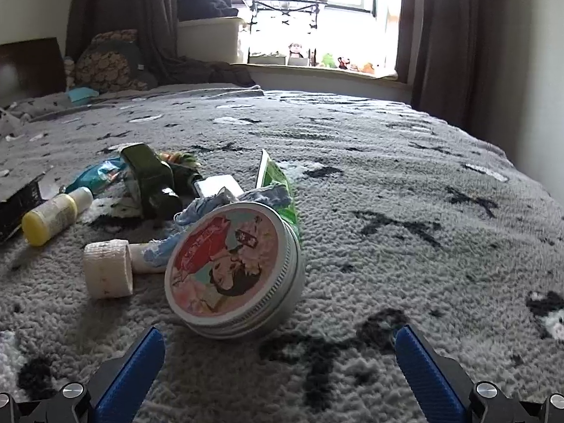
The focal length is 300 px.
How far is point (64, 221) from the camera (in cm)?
21.6
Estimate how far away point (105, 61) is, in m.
1.254
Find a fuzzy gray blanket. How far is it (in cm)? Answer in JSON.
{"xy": [423, 231], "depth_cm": 23.3}
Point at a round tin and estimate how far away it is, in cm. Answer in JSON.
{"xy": [233, 264], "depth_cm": 13.2}
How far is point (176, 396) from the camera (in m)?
0.112
